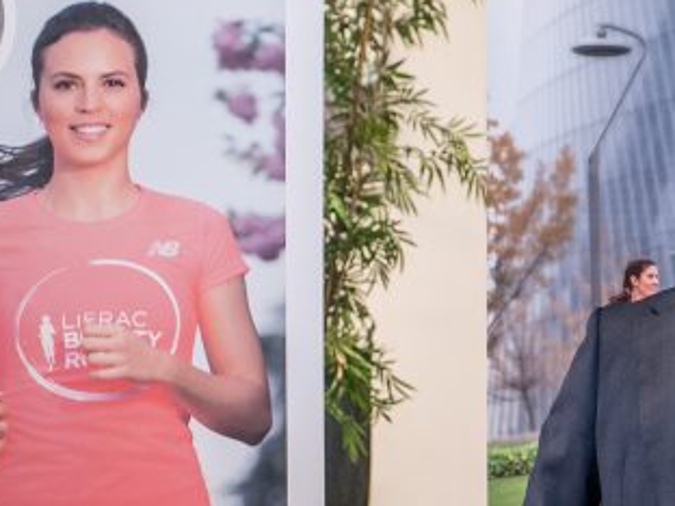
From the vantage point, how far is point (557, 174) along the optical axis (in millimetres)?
2868

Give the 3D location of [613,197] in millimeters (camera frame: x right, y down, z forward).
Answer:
(492, -98, 2850)

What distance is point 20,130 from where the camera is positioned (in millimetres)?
3288

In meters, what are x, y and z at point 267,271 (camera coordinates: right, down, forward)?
(-0.14, 0.04, 3.29)

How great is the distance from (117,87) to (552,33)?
92cm

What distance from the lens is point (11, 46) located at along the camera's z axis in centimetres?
330

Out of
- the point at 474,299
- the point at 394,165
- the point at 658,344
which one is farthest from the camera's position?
the point at 474,299

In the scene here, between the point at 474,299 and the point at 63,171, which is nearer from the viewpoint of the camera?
the point at 63,171

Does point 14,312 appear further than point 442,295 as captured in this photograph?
No

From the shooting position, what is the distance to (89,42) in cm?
329

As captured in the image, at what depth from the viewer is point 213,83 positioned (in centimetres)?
329

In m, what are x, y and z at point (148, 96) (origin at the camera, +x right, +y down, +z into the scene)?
(-0.38, -0.32, 3.29)

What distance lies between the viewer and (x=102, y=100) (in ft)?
10.7

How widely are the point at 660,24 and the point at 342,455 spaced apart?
9.07 ft

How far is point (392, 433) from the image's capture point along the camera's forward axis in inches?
286

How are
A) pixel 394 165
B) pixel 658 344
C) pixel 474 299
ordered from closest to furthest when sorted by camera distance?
pixel 658 344
pixel 394 165
pixel 474 299

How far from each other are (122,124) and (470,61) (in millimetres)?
4036

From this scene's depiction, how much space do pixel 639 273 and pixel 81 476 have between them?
3.91 ft

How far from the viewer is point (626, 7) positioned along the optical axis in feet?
9.29

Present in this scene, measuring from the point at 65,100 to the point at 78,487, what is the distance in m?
0.77

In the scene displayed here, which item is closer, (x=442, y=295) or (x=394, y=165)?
(x=394, y=165)

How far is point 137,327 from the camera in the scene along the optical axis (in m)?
3.26

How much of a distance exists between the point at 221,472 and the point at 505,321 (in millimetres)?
732
